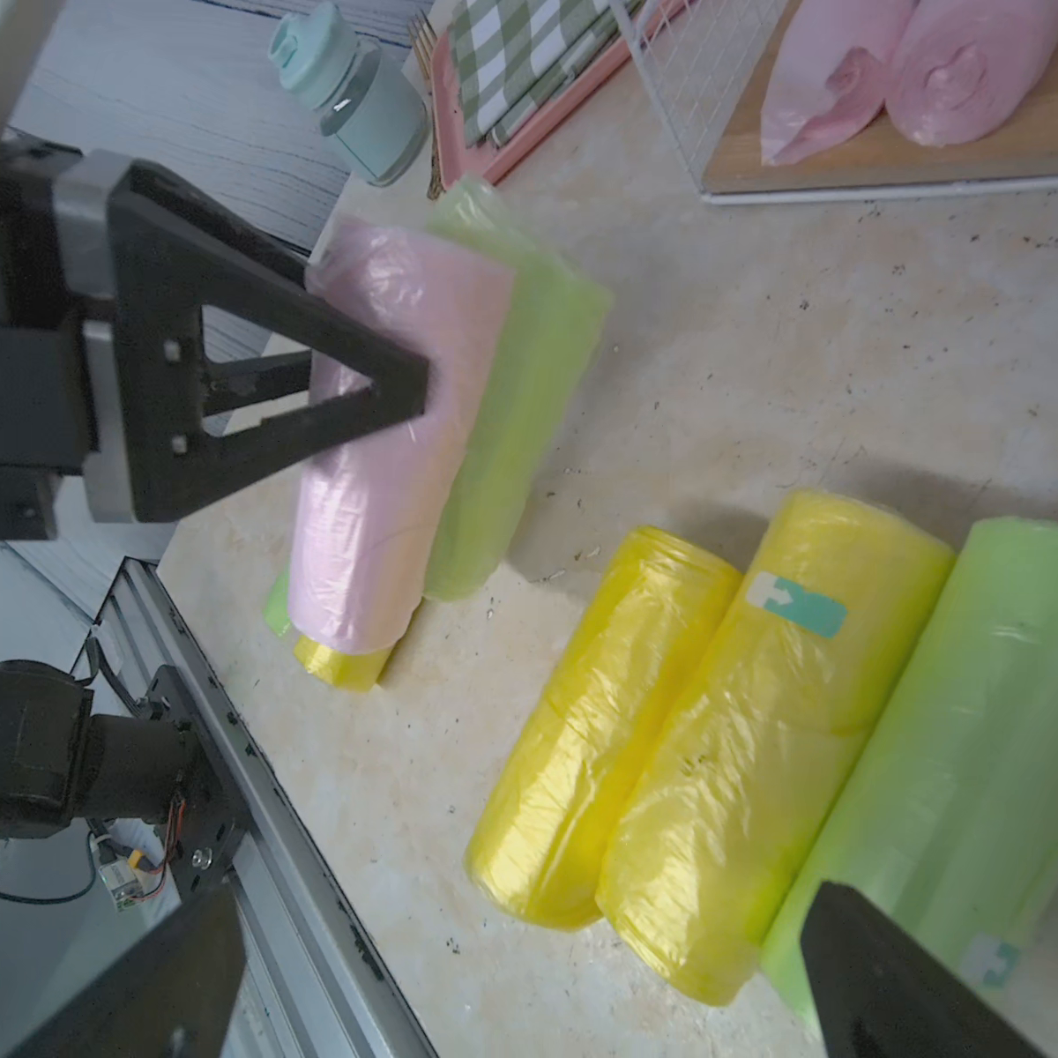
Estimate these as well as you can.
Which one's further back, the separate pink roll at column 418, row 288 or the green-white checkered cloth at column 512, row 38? the green-white checkered cloth
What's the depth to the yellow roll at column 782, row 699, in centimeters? 16.2 centimeters
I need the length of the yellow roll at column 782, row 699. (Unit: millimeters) 134 millimeters
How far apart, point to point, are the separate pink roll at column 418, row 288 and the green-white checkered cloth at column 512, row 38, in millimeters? 396 millimeters
